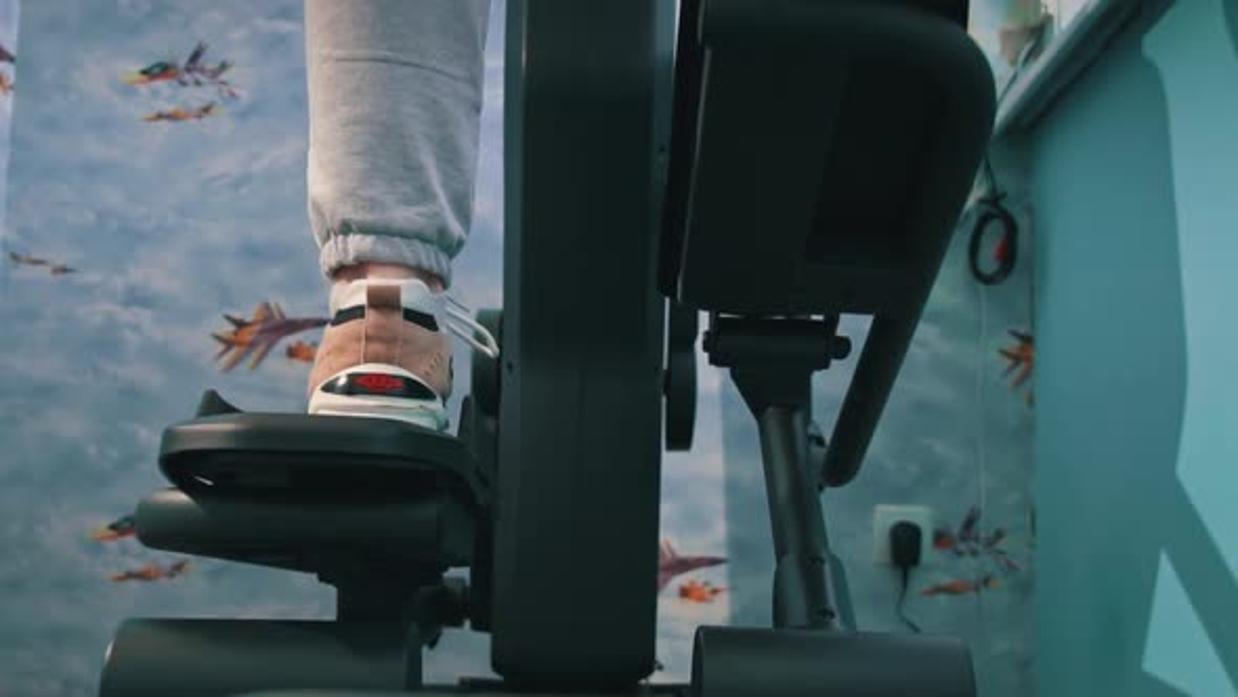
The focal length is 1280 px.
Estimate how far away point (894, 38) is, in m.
0.673
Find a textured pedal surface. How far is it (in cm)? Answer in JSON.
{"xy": [315, 454], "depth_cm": 68.2}
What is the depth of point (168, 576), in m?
1.715
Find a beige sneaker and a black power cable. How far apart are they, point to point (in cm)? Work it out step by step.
Beige sneaker: pixel (389, 353), depth ≈ 75.6 cm
Black power cable: pixel (905, 561), depth ≈ 169.0 cm
Gap in the image plane ≈ 58.5 cm
Depth gap = 169.0 - 75.6 = 93.4 cm
Total distance = √(gap in the image plane² + depth gap²) = √(58.5² + 93.4²) = 110.2 cm
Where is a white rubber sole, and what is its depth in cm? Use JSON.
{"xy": [380, 404], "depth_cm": 73.9}
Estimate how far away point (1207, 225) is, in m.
1.196
